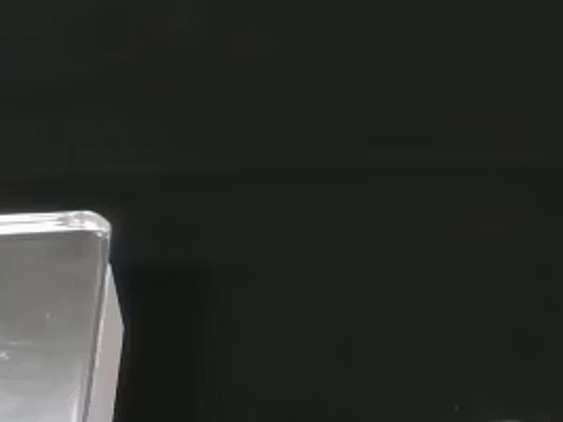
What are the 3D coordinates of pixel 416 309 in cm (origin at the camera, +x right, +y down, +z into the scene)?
(7.4, 5.4, 70.4)

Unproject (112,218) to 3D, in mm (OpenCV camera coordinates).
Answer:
(-100, 4, 774)

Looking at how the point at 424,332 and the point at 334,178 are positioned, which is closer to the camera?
the point at 424,332

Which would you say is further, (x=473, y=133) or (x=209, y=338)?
(x=473, y=133)

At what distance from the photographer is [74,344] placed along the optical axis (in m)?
0.591

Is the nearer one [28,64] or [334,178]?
[334,178]

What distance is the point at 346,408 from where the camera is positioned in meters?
0.652

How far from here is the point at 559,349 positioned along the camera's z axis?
0.676m

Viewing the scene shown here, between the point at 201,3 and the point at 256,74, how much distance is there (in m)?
0.105

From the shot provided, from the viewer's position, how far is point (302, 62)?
896mm

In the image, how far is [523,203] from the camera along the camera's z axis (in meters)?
0.770

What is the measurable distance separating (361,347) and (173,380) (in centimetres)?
10.0

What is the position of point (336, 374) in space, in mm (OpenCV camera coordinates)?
(29, 86, 670)

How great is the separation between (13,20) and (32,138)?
0.147 meters

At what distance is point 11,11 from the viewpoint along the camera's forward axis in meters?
0.959

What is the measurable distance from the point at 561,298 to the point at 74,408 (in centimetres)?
28.4

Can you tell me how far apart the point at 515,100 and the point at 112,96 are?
26.9 centimetres

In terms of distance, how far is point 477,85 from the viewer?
868mm

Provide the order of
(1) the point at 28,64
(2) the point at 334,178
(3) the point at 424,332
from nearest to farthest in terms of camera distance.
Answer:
(3) the point at 424,332 → (2) the point at 334,178 → (1) the point at 28,64

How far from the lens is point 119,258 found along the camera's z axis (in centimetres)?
74.6

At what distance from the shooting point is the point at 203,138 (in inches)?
32.73

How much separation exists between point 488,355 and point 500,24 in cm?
33.2

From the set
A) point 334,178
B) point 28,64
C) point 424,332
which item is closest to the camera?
point 424,332
